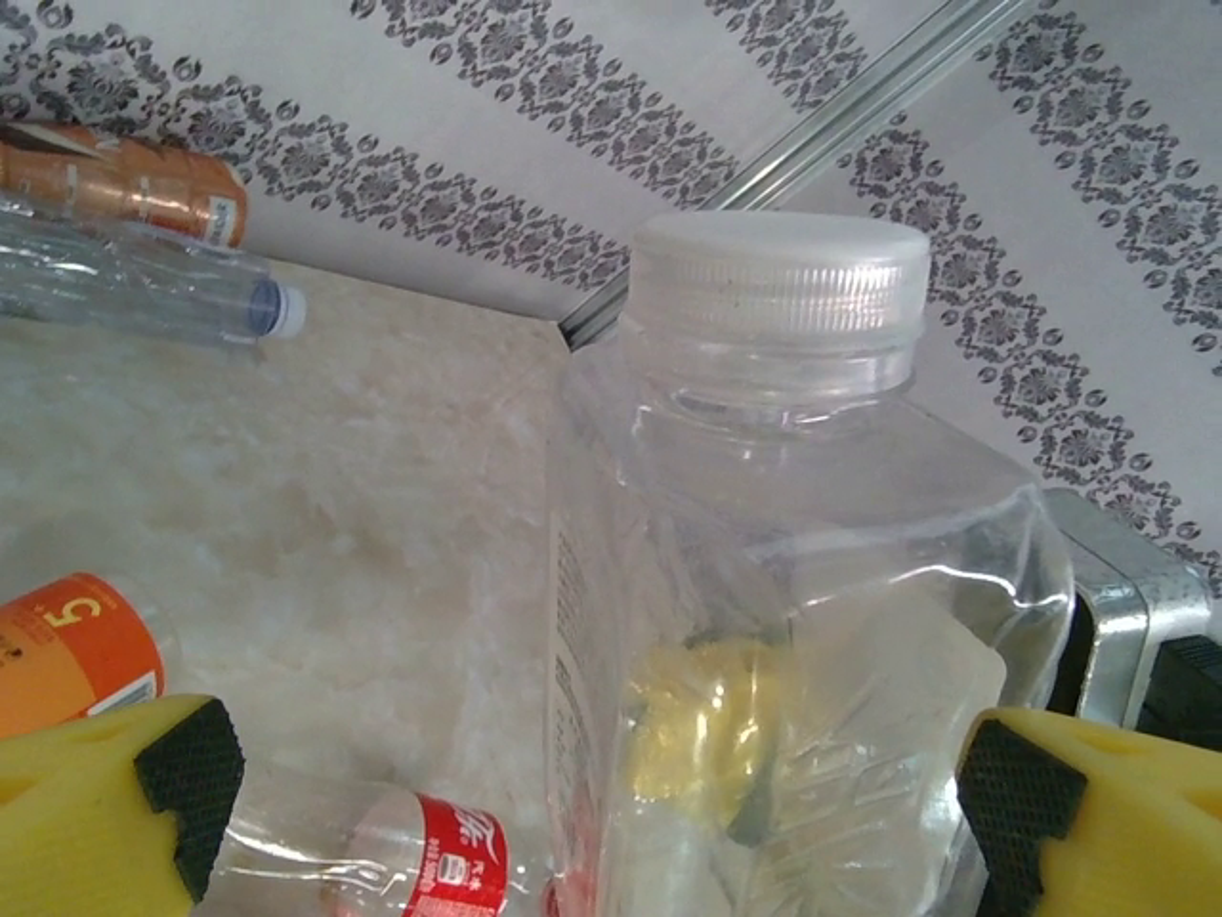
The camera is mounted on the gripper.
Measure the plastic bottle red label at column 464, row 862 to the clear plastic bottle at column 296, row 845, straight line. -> 7 cm
